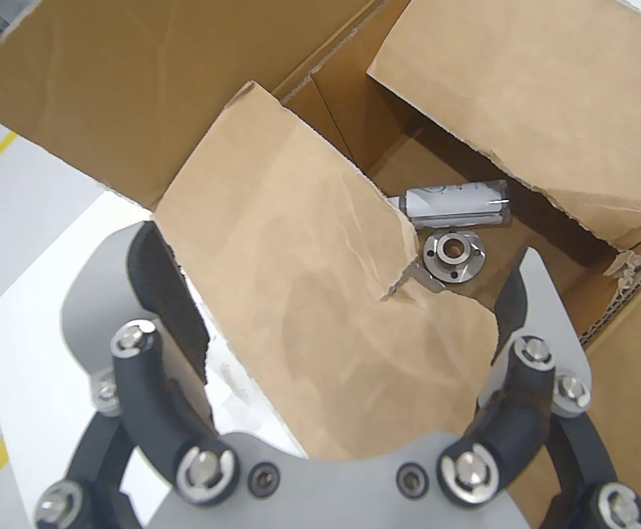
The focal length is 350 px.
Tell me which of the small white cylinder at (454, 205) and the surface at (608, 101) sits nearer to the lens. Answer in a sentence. Of the small white cylinder at (454, 205) and the surface at (608, 101), the shallower in depth is the surface at (608, 101).
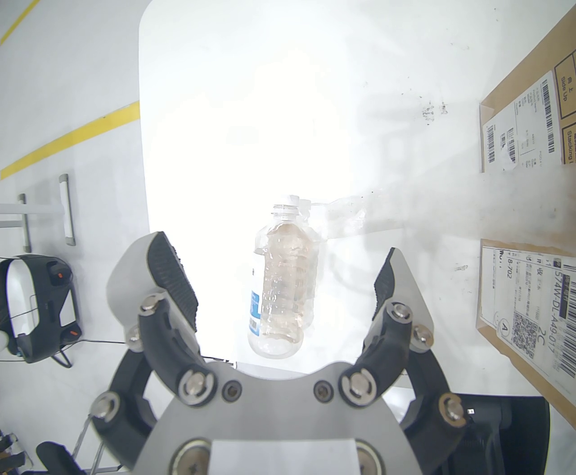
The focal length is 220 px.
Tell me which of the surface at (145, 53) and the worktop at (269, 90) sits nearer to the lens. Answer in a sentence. Of the surface at (145, 53) and the worktop at (269, 90), the shallower in depth is the worktop at (269, 90).
